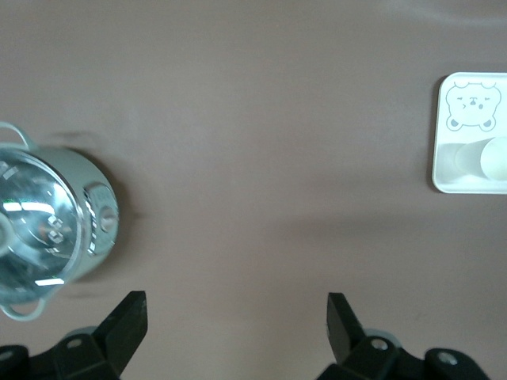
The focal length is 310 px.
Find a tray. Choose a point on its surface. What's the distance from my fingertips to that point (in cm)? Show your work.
Where the fingertips would meet: pixel (236, 309), depth ≈ 16.4 cm
Tray: pixel (466, 171), depth ≈ 55.6 cm
Ahead = object depth - fingertip depth = 55.6 - 16.4 = 39.2 cm
Right of the fingertips ≈ 39.6 cm
Down from the fingertips ≈ -10.3 cm
Total distance = sqrt(ahead^2 + right^2 + down^2) = sqrt(39.2^2 + 39.6^2 + (-10.3)^2) = 56.7 cm
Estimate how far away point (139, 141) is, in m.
0.58
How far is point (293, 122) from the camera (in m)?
0.57
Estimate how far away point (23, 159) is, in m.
0.45
